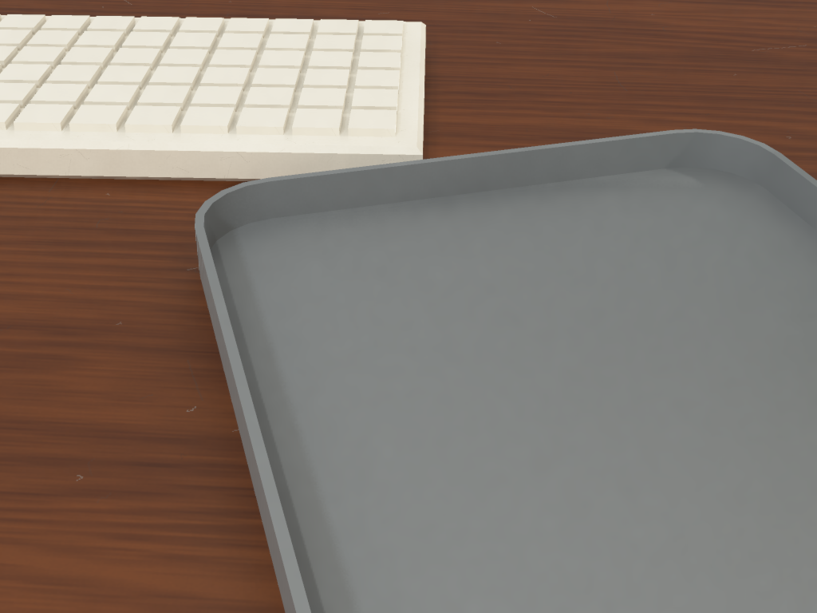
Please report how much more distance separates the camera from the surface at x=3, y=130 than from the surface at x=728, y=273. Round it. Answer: The surface at x=3, y=130 is 2in farther back.
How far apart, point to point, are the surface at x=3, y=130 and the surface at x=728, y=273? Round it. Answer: 10in or so.
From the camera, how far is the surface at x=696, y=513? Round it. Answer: 10in from the camera.
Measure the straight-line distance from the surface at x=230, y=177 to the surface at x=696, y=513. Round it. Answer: That's roughly 8in.
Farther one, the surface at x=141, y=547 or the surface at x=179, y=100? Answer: The surface at x=179, y=100, by depth.
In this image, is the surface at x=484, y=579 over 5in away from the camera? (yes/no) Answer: Yes.
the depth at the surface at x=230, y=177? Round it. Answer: 15in, roughly.
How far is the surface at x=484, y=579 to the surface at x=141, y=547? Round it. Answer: Around 3in.
